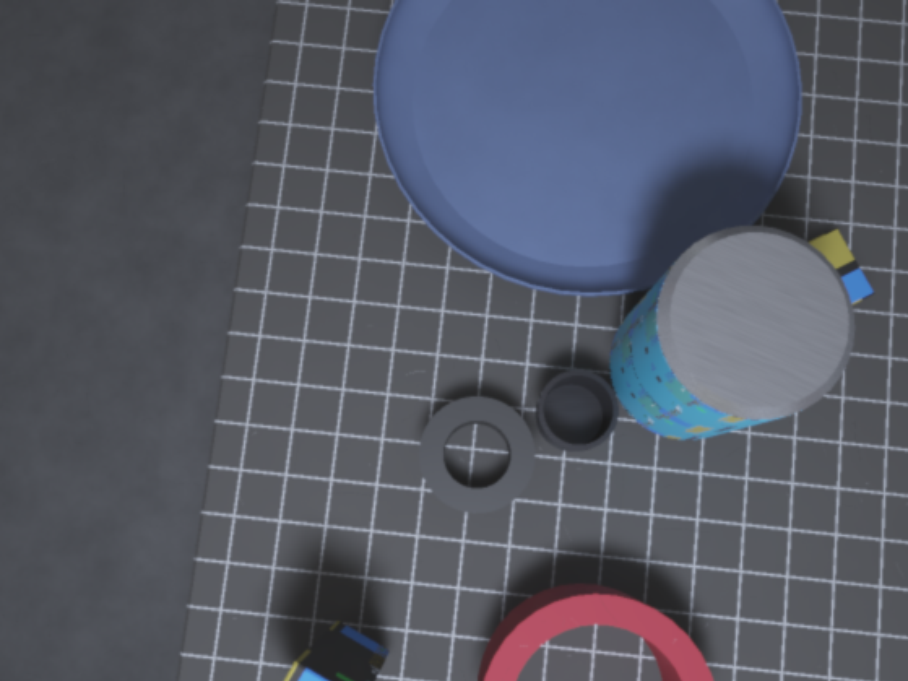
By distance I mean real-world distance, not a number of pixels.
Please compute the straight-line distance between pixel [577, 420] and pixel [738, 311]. 120 mm
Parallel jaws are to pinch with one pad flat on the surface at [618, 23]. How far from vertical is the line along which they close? 0 degrees
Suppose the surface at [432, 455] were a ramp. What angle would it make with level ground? 0 degrees
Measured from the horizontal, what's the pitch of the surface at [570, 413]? 0 degrees
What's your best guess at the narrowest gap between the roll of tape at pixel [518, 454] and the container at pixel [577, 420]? 5 mm
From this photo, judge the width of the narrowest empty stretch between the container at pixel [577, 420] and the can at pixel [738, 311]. 5 mm
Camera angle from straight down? 11 degrees
